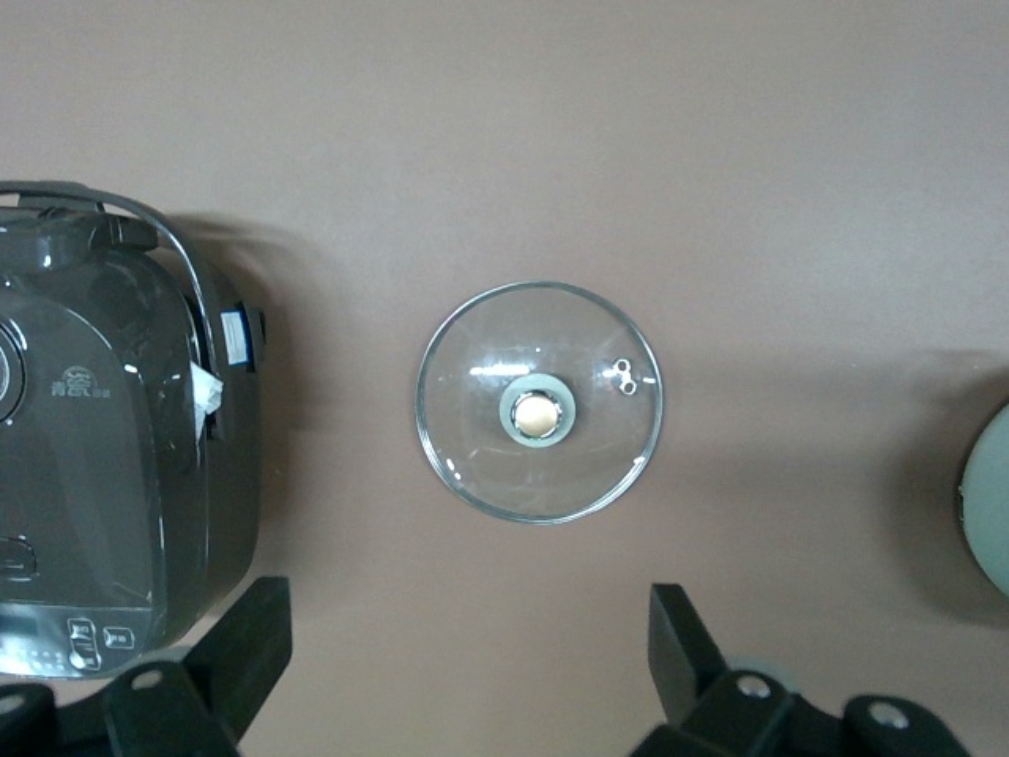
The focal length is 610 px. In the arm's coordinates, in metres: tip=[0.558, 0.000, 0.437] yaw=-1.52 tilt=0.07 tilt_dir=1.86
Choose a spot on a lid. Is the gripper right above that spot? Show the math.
Lid: at (541, 385)
Where the gripper would land: (527, 409)
Offset right in the image ≈ 0.012 m
Offset up in the image ≈ 0.019 m
Image right, in the arm's axes = (cos(yaw), sin(yaw)) = (cos(-1.52), sin(-1.52)) = (0.051, -0.999)
Image up, in the arm's axes = (-sin(yaw), cos(yaw)) = (0.999, 0.051)
Move = offset right × image right + offset up × image up = 0.012 × (0.051, -0.999) + 0.019 × (0.999, 0.051) = (0.020, -0.011) m
Target = tip + move = (0.558, 0.000) + (0.020, -0.011) = (0.578, -0.011) m
Length of the move = √(0.020² + (-0.011)²) = 0.023 m
Lined up (within 0.02 m)? 0.023 ≥ 0.02, so no
